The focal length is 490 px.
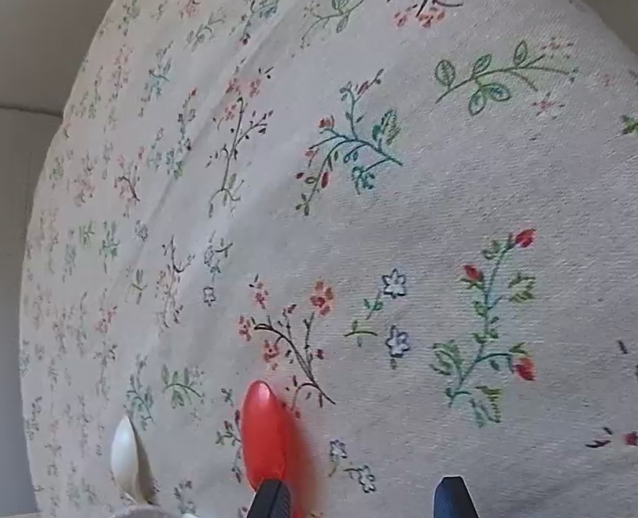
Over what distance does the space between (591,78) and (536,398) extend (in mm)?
88

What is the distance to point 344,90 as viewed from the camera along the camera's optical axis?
0.17 m

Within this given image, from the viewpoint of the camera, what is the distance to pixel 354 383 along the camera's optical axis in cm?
15.3

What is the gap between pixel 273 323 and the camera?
0.606 ft

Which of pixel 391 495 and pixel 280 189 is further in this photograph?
pixel 280 189

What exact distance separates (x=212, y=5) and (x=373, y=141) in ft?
0.62

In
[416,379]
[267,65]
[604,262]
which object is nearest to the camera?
[604,262]

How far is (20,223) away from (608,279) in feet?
3.01

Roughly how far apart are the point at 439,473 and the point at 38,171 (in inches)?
38.67

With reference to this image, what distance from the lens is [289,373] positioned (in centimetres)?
17.6

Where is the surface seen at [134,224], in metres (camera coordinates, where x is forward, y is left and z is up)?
(0.304, 0.121, 0.027)

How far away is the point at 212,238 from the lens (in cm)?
22.4

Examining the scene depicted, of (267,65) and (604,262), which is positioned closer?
(604,262)

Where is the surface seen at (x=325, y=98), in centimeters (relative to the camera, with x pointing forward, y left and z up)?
(17.9, -0.1, 6.2)

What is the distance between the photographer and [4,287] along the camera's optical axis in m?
0.69

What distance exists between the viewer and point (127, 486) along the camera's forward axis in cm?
25.6

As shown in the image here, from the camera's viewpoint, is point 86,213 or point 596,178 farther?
point 86,213

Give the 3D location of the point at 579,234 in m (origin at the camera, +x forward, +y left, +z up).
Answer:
(0.107, -0.063, 0.009)

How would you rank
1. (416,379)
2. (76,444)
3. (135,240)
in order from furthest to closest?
(76,444), (135,240), (416,379)

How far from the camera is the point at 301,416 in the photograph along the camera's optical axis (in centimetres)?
16.9

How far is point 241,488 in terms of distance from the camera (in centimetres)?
19.1

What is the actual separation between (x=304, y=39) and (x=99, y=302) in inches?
9.80

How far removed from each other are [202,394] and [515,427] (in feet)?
0.50
